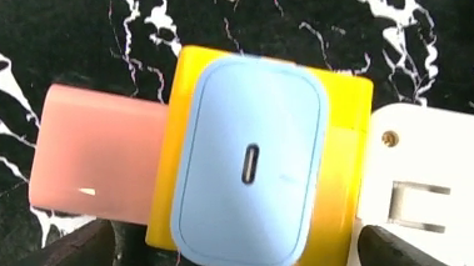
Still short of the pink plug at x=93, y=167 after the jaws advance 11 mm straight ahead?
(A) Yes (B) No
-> (A)
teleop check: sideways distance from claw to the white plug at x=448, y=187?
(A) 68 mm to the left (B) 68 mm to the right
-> (B)
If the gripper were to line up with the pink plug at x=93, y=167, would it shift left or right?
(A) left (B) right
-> (A)
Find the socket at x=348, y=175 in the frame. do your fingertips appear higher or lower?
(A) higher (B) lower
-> (B)
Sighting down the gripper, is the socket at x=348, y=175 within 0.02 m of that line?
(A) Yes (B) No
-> (B)
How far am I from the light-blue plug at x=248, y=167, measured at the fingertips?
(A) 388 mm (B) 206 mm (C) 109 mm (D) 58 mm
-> (D)
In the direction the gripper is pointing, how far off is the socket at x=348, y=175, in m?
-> 0.011 m
